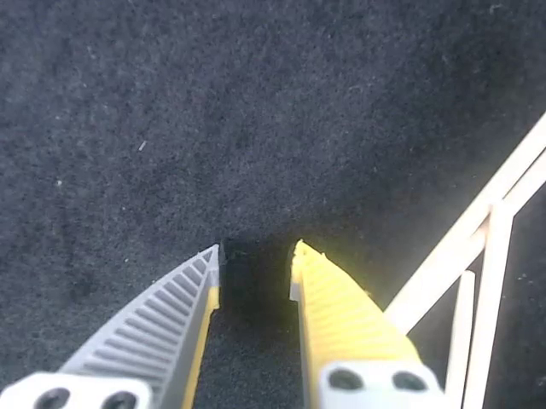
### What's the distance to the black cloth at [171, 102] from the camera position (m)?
Somewhere near 0.110 meters.

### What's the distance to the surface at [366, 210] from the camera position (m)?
Somewhere near 0.119 meters.

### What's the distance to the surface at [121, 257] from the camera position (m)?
Somewhere near 0.122 meters.

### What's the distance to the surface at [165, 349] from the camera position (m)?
Somewhere near 0.081 meters.

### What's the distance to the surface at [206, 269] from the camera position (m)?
Somewhere near 0.107 meters.

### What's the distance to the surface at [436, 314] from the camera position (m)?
Somewhere near 0.132 meters.

